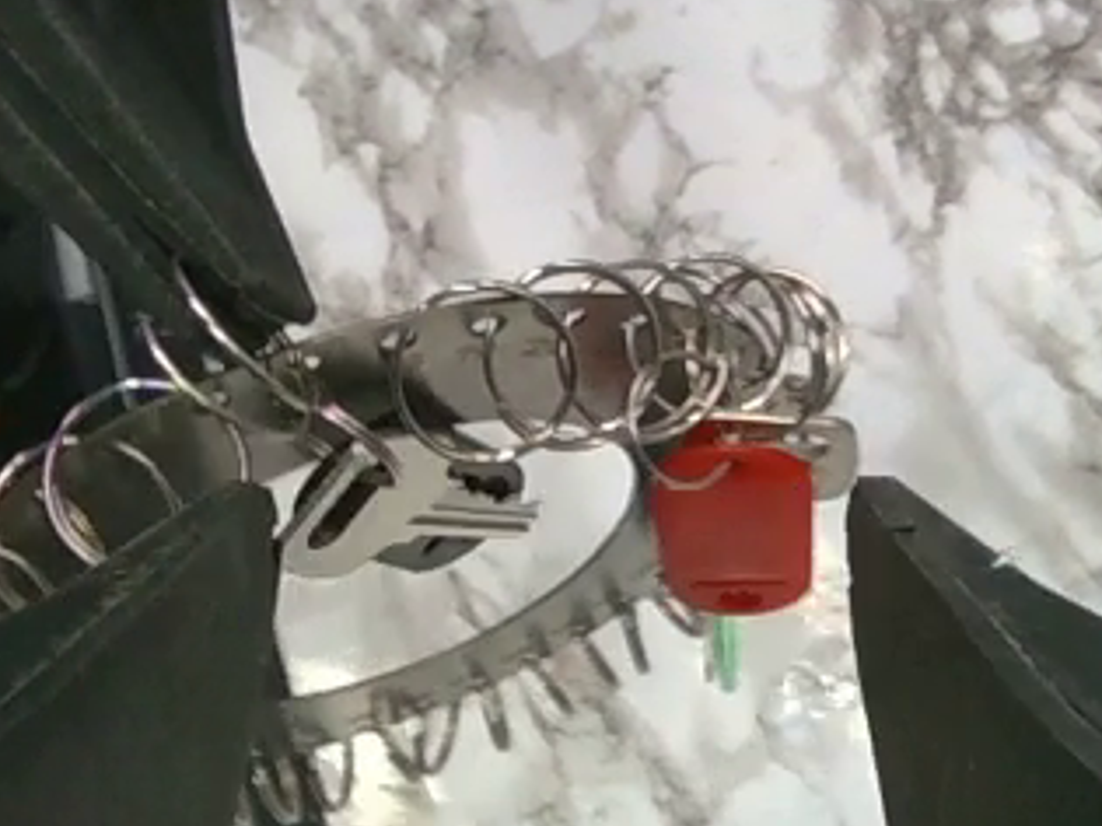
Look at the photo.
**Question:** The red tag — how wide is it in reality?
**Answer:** about 2.2cm

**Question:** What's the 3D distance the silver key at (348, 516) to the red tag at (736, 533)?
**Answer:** about 5.1cm

